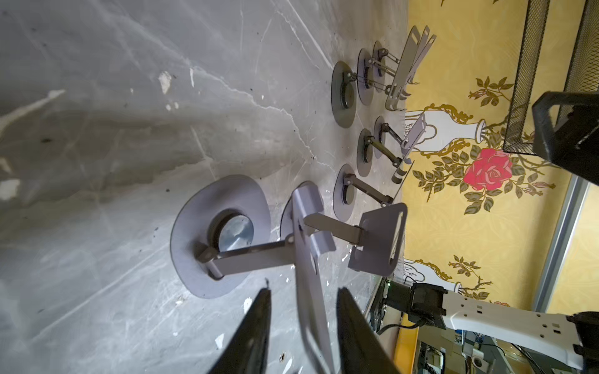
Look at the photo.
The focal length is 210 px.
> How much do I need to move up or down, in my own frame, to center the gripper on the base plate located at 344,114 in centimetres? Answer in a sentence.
In the eye-in-hand camera, the up/down gap between the gripper's aim and the base plate located at 344,114 is 3.2 cm up.
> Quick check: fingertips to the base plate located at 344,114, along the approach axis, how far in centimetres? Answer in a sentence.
In the pointing direction, the distance still to close between the jaws and the base plate located at 344,114 is 24.7 cm.
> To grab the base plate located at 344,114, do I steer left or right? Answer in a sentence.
Measured against the claw, the base plate located at 344,114 lies right.
